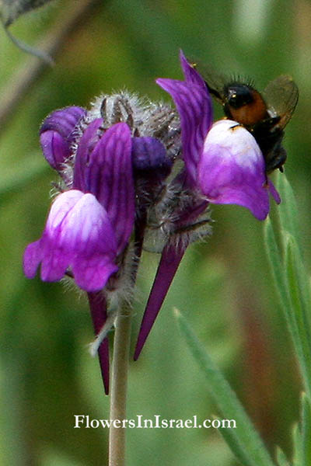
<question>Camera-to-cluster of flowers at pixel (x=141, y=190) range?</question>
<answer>4.1 inches from the camera.</answer>
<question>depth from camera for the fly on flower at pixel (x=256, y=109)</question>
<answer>4.4 inches or so.</answer>
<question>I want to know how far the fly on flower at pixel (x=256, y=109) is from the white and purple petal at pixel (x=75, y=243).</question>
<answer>Roughly 0.9 inches.</answer>
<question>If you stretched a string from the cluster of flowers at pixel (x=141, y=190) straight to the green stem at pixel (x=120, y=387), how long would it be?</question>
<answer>I get 0.6 inches.</answer>
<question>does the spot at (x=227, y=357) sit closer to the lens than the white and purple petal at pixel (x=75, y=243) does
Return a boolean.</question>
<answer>False</answer>
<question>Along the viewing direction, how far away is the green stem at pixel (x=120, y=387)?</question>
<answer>The depth is 4.0 inches.</answer>
